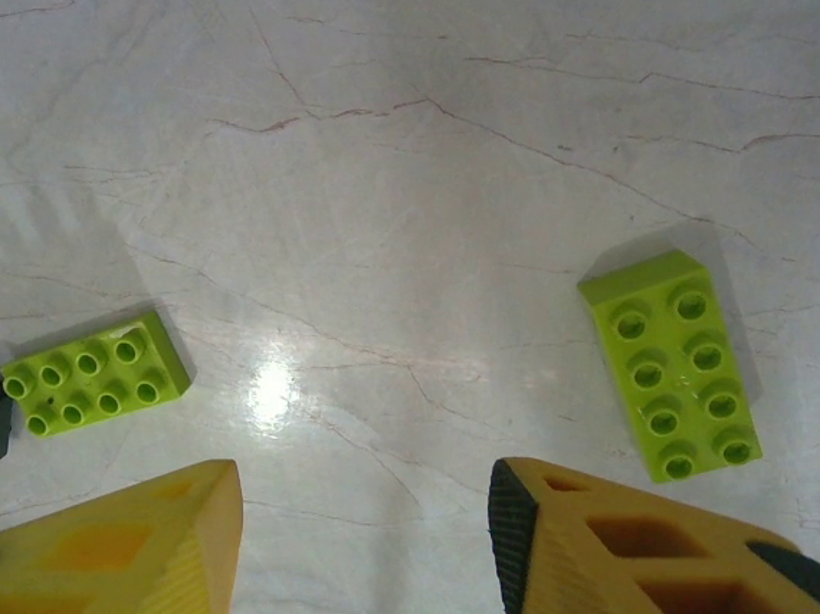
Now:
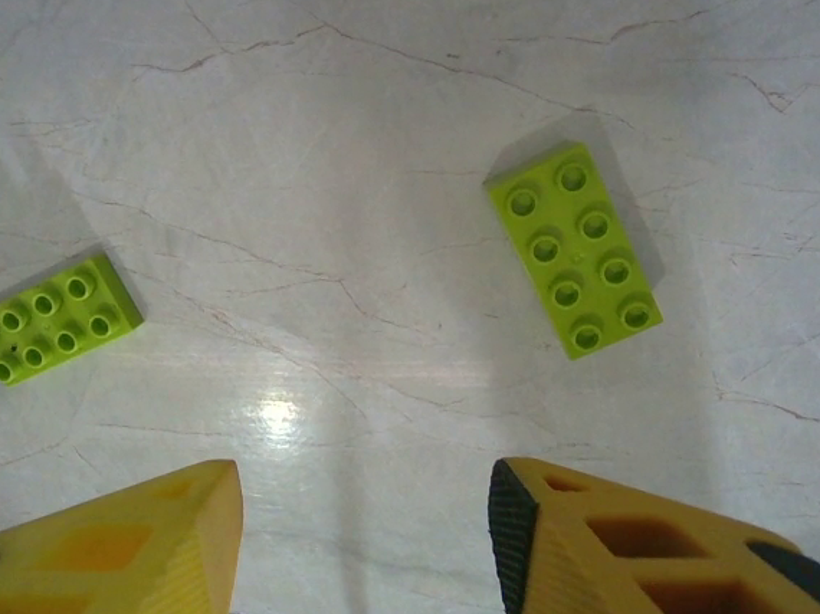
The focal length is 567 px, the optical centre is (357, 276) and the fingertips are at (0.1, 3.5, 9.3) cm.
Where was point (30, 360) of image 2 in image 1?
[68, 417]
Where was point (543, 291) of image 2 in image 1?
[634, 410]
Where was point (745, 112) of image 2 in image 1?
out of view
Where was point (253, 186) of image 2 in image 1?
[326, 260]
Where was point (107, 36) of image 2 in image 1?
[180, 85]
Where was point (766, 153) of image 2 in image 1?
out of view
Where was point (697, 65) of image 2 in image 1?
out of view
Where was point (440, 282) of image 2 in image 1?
[517, 379]
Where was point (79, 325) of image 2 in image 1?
[124, 386]
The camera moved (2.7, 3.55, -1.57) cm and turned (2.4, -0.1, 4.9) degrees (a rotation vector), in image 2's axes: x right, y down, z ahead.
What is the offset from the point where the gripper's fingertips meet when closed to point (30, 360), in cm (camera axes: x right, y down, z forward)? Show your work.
Same point in image 1: (68, 417)
Lens distortion: small
Corrected for the turn = (68, 417) rotated by (-2.4, 0.1, -4.9) degrees = (80, 467)
Parallax in y = 467 − 360 = 107 px
Pixels from centre = 467 − 276 = 191 px
Depth = (focal length × move down − pixels from centre × move ahead) ÷ parallax = (567 × 3.55 − 191 × (-1.57)) ÷ 107 = (2012.85 − (-299.87)) ÷ 107 = 2312.72 ÷ 107 = 21.6 cm
Right of the camera = (x − centre x) × depth ÷ focal length = (30 − 357) × 21.6 ÷ 567 = -12.5 cm
Down from the camera = (y − centre y) × depth ÷ focal length = (360 − 276) × 21.6 ÷ 567 = 3.2 cm
From the fingertips = (right, down, depth) − fingertips = (-12.5, 3.2, 21.6) − (0.1, 3.5, 9.3) = (-12.6, -0.3, 12.3) cm
Is that point where the fingertips would close? no
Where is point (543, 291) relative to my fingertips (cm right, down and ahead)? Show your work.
Same point in image 1: (634, 410)
Lens distortion: small
Corrected for the turn = (634, 410) rotated by (-2.4, 0.1, -4.9) degrees = (650, 411)
Parallax in y = 411 − 291 = 120 px
Pixels from centre = 411 − 276 = 135 px
Depth = (focal length × move down − pixels from centre × move ahead) ÷ parallax = (567 × 3.55 − 135 × (-1.57)) ÷ 120 = (2012.85 − (-211.95)) ÷ 120 = 2224.8 ÷ 120 = 18.5 cm
Right of the camera = (x − centre x) × depth ÷ focal length = (543 − 357) × 18.5 ÷ 567 = 6.1 cm
Down from the camera = (y − centre y) × depth ÷ focal length = (291 − 276) × 18.5 ÷ 567 = 0.5 cm
From the fingertips = (right, down, depth) − fingertips = (6.1, 0.5, 18.5) − (0.1, 3.5, 9.3) = (6.0, -3.0, 9.2) cm
Is that point where the fingertips would close? no
